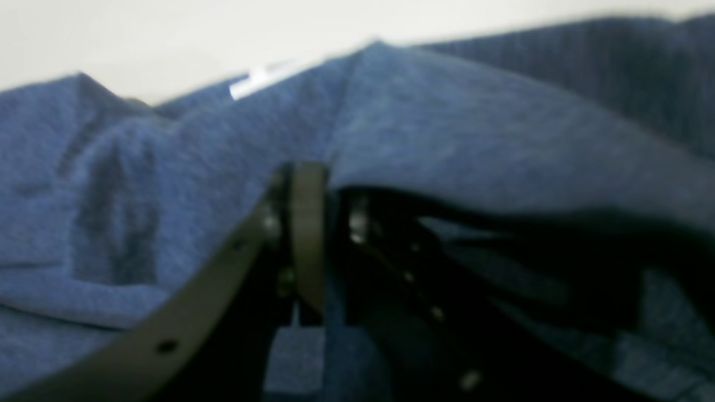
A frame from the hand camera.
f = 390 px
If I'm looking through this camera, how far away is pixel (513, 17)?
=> Depth: 12 centimetres.
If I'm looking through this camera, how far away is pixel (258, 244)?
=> Depth: 8 centimetres.
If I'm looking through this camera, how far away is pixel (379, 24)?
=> Depth: 13 centimetres.
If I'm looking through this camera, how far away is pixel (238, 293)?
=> Depth: 7 centimetres.
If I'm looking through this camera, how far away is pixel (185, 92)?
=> Depth: 15 centimetres.
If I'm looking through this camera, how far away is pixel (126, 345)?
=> Depth: 6 centimetres.
